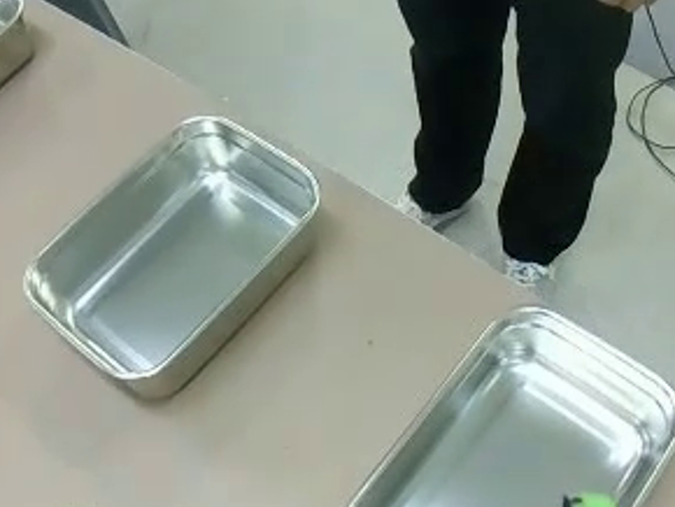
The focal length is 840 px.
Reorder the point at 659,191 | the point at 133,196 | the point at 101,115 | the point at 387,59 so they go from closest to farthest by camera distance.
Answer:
the point at 133,196
the point at 101,115
the point at 659,191
the point at 387,59

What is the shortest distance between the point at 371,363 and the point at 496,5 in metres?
0.76

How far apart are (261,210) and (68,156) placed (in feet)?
0.56

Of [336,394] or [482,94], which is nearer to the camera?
[336,394]

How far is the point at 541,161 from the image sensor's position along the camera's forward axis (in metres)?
1.27

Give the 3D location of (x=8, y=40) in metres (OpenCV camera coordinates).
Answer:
(-0.278, -0.185, 0.662)

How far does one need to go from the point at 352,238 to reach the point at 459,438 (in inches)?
6.34

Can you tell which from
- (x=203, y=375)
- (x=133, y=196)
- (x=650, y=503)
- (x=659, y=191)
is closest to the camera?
(x=650, y=503)

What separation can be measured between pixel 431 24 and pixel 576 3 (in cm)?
27.5

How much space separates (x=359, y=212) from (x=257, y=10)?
158.8cm

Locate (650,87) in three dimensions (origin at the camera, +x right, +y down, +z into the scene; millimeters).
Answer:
(719, -384, 1814)

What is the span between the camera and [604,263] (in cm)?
158.1

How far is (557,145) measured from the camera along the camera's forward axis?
1217mm

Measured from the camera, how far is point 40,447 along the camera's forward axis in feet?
1.69

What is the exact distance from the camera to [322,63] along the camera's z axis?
1.94m

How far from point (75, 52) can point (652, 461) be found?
56.9 cm

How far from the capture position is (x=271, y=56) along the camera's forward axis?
1.96 meters

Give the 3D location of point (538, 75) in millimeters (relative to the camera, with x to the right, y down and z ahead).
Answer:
(272, -240, 1095)

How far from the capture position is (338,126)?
1827 millimetres

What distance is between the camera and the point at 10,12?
2.298 feet

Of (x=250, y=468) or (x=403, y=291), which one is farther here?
(x=403, y=291)

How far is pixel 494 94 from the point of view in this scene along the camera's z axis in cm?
137.0

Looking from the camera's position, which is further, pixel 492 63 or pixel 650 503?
pixel 492 63
